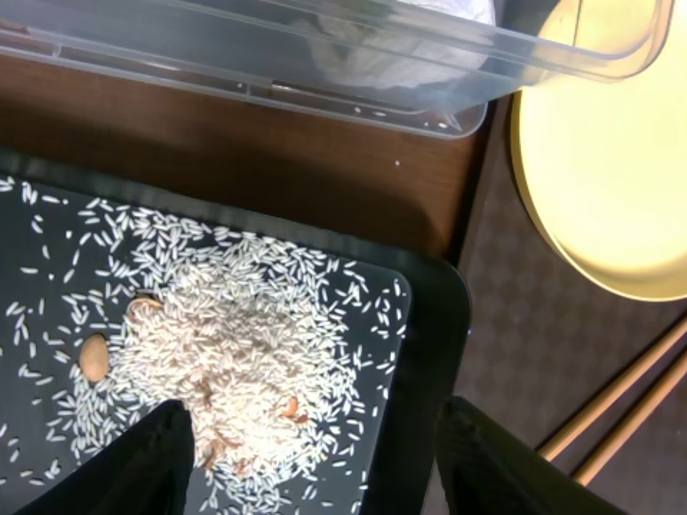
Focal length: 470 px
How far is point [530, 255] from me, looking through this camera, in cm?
Approximately 26.5 centimetres
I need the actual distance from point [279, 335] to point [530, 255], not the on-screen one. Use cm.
Approximately 14.5 centimetres
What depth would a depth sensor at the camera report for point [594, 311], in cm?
Approximately 28.1 centimetres
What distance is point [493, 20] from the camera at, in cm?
Approximately 21.3 centimetres
